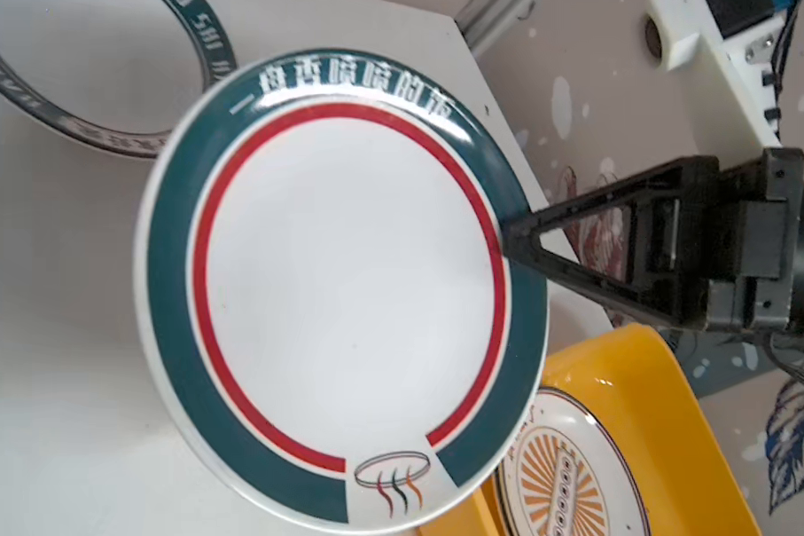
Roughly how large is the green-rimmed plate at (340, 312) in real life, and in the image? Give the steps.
Real size ≈ 17.7 cm
Edge pixels: (341, 48), (341, 532)
Size in the image = 532 − 48 = 484 px
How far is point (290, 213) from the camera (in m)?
0.239
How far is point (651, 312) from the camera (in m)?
0.253
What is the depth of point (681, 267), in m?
0.250
